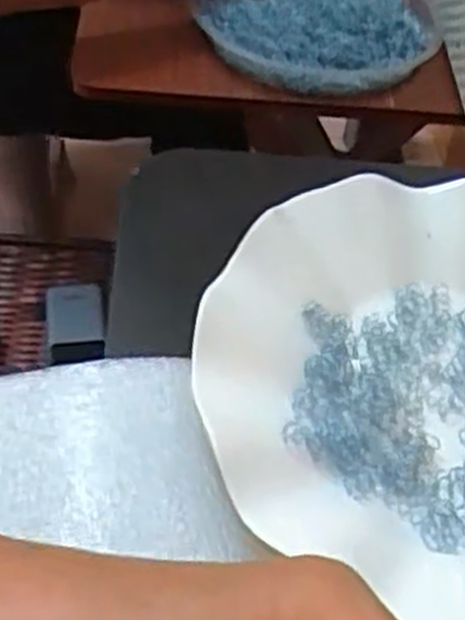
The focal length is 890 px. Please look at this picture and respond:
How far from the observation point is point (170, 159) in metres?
0.39

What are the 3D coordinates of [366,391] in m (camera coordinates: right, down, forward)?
(0.045, 0.027, 0.301)

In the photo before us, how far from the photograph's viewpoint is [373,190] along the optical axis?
0.35 m

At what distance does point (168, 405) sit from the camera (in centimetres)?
29.9

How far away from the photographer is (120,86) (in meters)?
0.75

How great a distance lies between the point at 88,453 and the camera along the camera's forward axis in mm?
291

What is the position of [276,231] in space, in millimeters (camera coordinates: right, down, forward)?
(17, -29, 334)

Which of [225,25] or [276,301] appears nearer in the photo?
[276,301]

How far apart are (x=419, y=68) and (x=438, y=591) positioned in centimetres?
61.9

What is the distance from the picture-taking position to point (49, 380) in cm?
30.4

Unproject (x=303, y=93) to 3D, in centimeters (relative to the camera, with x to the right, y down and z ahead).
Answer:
(6.2, -19.2, 77.6)

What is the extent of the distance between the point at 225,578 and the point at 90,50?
2.135 ft

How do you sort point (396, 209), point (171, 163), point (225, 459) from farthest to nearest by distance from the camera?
point (171, 163), point (396, 209), point (225, 459)

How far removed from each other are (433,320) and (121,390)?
11.4cm

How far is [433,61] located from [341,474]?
0.59 m

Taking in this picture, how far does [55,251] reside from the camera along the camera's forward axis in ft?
2.98

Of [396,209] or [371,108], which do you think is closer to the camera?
[396,209]

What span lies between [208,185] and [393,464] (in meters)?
0.16

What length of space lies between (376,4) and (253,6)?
0.12m

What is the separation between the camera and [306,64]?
0.77 metres

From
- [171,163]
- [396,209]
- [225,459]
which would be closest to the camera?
[225,459]

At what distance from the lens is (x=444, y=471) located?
28.5 centimetres
